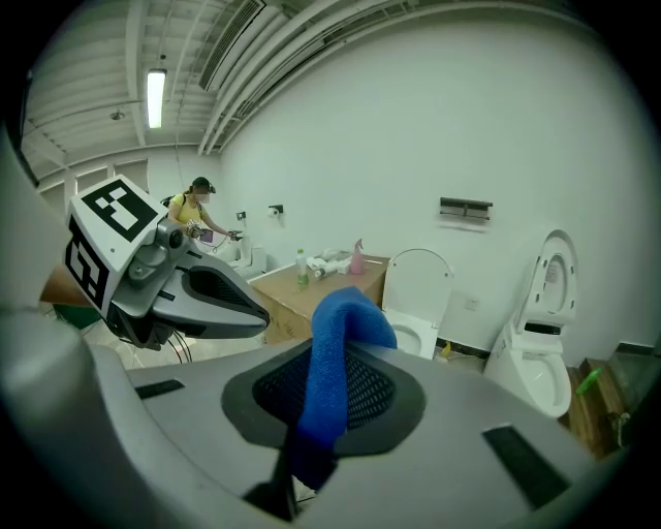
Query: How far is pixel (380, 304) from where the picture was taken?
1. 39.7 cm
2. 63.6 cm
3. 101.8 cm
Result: 3.
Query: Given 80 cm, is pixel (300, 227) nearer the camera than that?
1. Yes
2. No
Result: 2.
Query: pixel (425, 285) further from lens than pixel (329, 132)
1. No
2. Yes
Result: 1.
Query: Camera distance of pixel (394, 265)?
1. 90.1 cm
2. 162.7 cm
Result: 1.
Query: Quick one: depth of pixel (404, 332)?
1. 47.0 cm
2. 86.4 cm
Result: 2.
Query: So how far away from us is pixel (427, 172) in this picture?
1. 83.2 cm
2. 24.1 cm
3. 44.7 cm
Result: 1.
